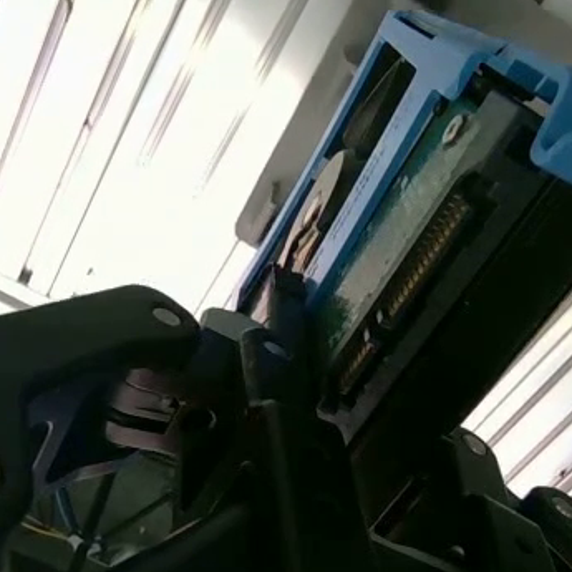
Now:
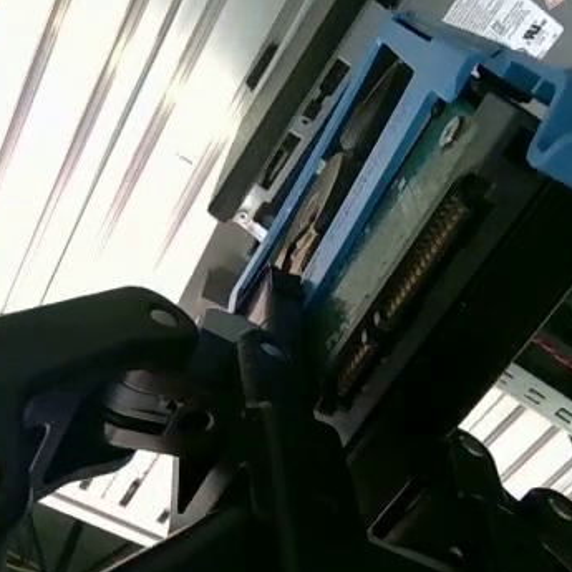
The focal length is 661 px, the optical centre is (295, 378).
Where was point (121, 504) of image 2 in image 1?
hidden
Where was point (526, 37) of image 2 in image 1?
out of view
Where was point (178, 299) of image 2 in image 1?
[302, 94]
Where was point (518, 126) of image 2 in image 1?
on the gripper
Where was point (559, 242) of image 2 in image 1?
on the gripper
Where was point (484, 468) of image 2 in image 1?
on the gripper
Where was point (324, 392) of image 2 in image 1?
moved
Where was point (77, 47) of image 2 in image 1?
out of view
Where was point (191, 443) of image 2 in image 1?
on the gripper
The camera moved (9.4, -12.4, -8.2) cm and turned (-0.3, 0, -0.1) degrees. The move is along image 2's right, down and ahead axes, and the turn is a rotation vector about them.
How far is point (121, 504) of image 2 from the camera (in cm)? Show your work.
Match in image 1: hidden, so can't triangulate
Depth by eye ~ 62.3 cm
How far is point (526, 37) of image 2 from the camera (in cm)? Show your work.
Match in image 1: out of view, so can't triangulate
Depth by eye ~ 26.0 cm
